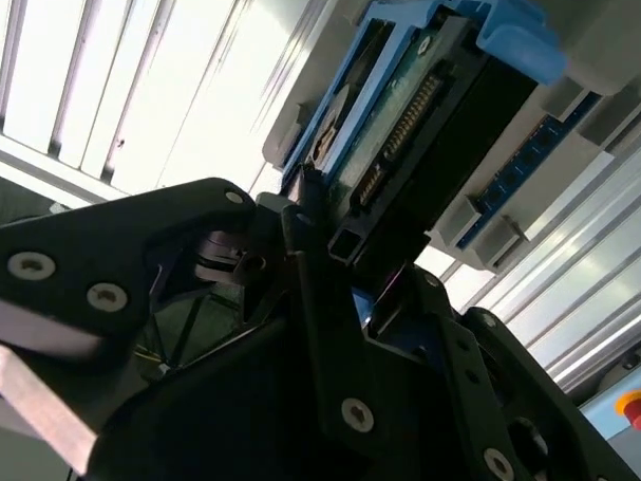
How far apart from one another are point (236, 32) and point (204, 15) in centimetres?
2.1

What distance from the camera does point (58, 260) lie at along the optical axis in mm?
68

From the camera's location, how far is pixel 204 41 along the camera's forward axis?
26.5cm

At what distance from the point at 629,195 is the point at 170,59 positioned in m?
0.35

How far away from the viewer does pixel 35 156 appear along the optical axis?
307 millimetres

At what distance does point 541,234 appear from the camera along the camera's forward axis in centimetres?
33.9

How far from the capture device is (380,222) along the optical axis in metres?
0.11

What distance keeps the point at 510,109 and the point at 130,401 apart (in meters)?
0.10

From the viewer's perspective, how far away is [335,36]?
25.5 cm

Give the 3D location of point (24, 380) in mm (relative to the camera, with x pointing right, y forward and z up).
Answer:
(-44, 61, -21)

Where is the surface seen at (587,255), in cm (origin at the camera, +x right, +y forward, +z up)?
(22.2, 34.8, -1.2)

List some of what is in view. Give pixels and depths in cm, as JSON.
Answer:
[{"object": "disk", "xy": [423, 100], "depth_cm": 10.5}]

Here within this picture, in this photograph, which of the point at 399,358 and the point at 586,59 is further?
the point at 586,59

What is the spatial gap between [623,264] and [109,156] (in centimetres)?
42.5

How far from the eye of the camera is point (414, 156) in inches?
4.13

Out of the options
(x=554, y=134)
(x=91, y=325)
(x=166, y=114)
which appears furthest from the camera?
(x=166, y=114)

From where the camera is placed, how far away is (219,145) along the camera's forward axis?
30.3 centimetres

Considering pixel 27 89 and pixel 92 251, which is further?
pixel 27 89
